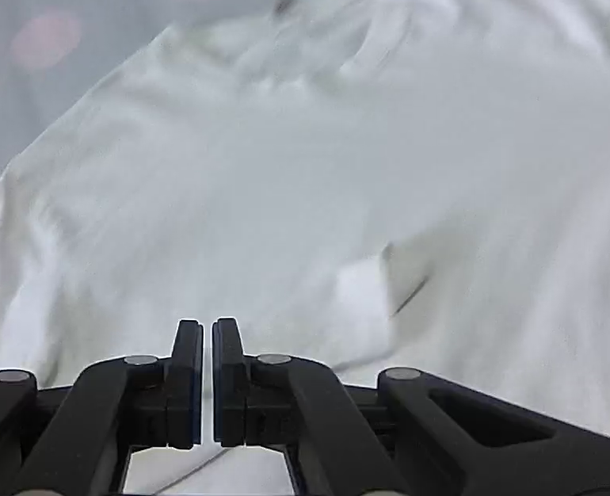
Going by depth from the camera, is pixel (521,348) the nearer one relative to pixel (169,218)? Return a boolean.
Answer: true
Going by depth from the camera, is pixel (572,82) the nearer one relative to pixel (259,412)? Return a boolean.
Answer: false
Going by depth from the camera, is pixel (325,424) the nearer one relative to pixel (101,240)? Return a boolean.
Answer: true
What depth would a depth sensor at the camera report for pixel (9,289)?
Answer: Pixel (9,289) sits about 35.7 centimetres away.
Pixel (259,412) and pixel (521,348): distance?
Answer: Best guess: 25.7 centimetres.
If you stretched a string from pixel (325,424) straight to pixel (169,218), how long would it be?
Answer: approx 30.3 centimetres
